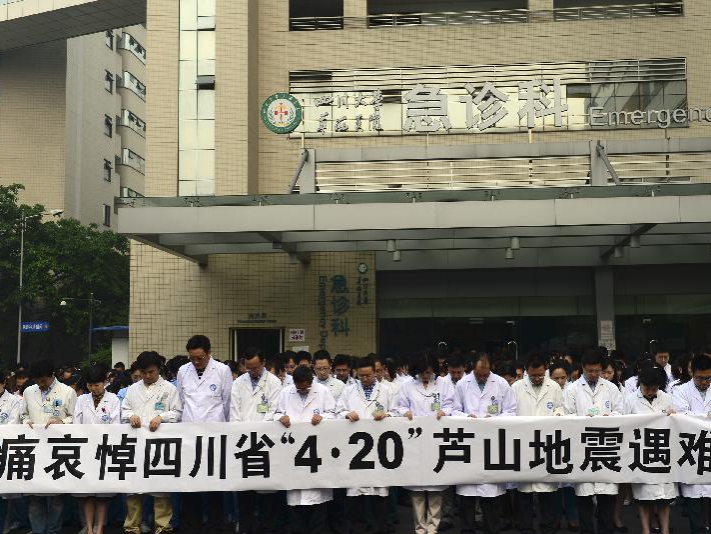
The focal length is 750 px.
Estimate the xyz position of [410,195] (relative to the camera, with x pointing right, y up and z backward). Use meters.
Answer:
(1.12, 1.44, -15.01)

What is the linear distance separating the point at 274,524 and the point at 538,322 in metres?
13.4

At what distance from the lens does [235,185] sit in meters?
19.7

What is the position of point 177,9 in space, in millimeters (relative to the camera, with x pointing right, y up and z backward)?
(-4834, 6988, -20513)

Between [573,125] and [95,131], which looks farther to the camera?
[95,131]

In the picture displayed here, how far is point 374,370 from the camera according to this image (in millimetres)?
9068

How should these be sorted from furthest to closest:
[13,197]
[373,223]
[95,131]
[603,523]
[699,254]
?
1. [95,131]
2. [13,197]
3. [699,254]
4. [373,223]
5. [603,523]

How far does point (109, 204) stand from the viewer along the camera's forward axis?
45.5 meters

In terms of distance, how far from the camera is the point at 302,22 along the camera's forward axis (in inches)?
864

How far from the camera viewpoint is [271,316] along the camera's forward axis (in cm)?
1928

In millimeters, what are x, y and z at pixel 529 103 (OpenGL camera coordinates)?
(4131, 3870, -17529)

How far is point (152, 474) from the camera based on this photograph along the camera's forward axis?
771cm

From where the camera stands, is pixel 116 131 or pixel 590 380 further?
pixel 116 131

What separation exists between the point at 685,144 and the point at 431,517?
12650 millimetres

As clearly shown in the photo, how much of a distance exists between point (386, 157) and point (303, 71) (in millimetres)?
5141

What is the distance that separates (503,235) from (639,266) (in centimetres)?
559

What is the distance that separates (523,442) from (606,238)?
35.2ft

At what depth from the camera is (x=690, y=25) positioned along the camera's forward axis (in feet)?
66.8

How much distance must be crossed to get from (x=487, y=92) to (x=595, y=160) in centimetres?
330

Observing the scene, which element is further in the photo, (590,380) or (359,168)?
(359,168)

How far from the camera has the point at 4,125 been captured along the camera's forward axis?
130 ft

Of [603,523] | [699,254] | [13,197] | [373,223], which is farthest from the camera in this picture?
[13,197]

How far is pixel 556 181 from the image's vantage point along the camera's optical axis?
1931 cm
